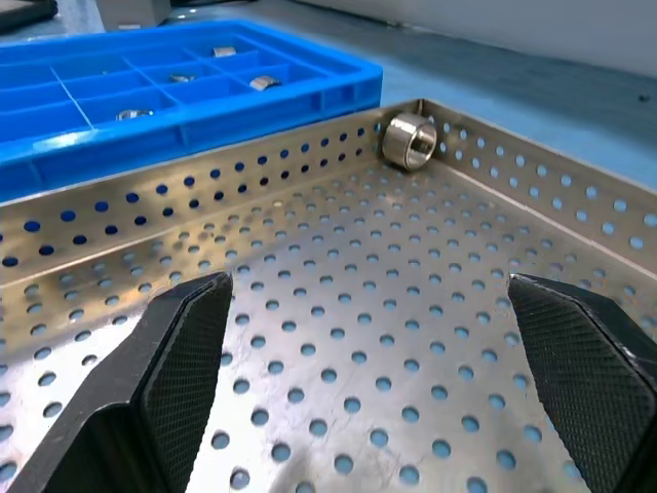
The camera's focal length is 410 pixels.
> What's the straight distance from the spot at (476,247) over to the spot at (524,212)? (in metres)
0.054 m
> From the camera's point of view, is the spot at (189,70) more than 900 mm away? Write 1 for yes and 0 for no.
0
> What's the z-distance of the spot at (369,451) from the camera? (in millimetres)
136 mm
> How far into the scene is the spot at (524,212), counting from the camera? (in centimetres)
25.1 cm
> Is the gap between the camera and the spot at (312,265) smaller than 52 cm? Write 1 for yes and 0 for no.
1
